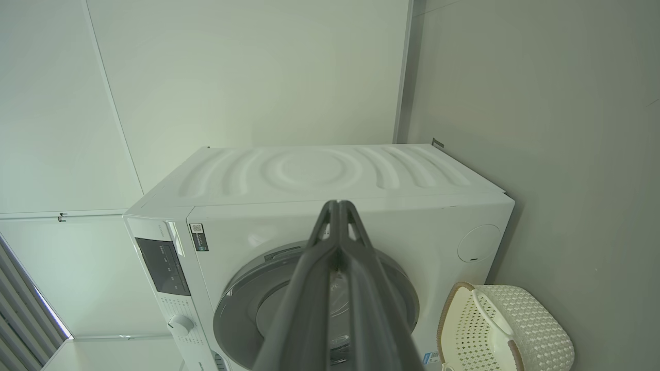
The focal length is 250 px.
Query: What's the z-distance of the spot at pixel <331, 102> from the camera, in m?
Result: approx. 1.025 metres
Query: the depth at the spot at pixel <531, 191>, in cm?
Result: approx. 50.5 centimetres
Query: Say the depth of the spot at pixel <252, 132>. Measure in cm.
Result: approx. 102.4 centimetres
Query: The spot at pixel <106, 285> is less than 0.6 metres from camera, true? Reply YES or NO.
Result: NO
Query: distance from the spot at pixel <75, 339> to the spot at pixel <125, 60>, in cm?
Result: approx. 152.6 centimetres
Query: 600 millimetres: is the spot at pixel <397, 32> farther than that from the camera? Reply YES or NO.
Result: YES
